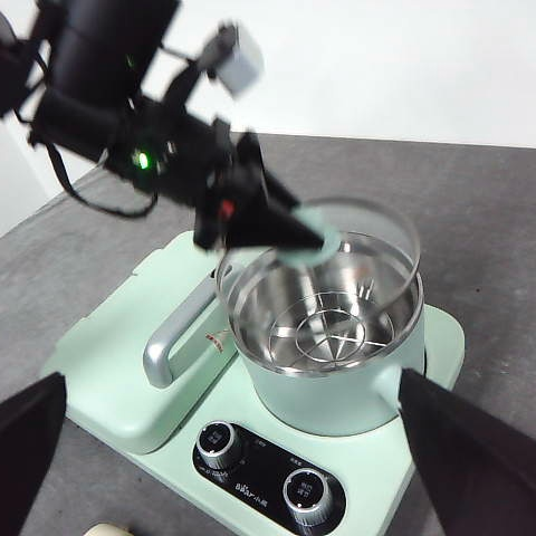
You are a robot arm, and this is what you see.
- Lateral shift needed to align the end effector with the pot seen at column 312, row 391?
(A) right: 5.7 cm
(B) left: 5.7 cm
- (A)
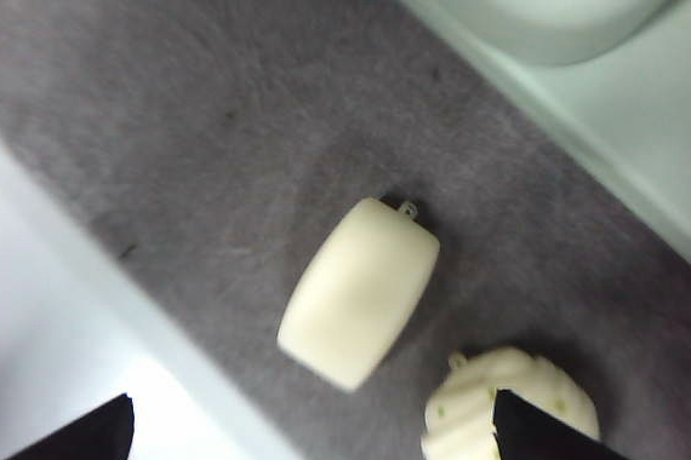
- Lateral shift needed to align the end effector with the buns seen at column 360, row 294 in centimeters?
- Right: 1.4 cm.
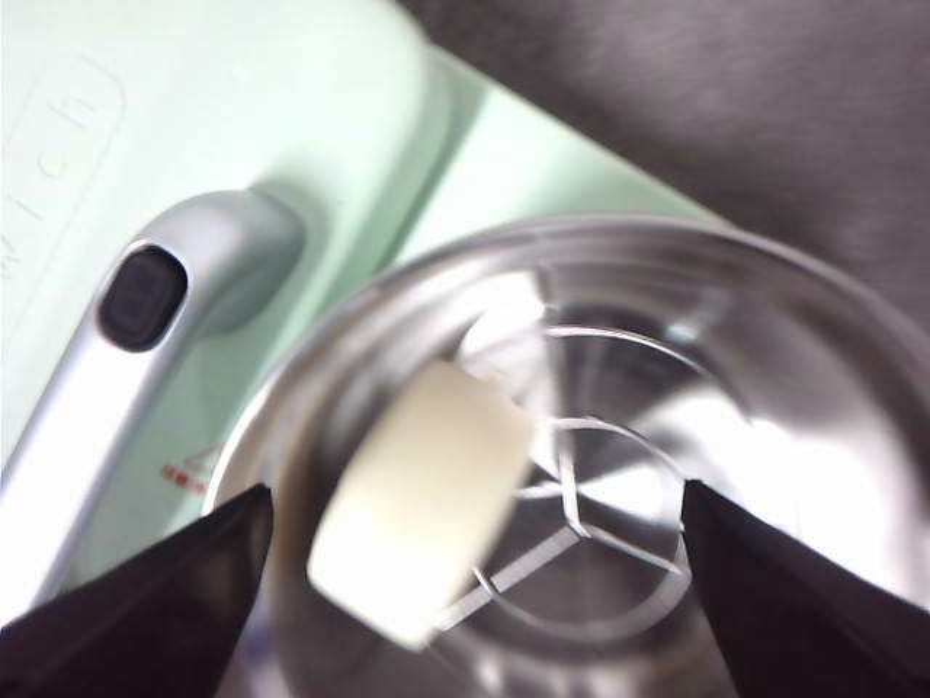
- Lateral shift needed to align the end effector with the smooth bun in centimeters?
- Left: 1.3 cm.
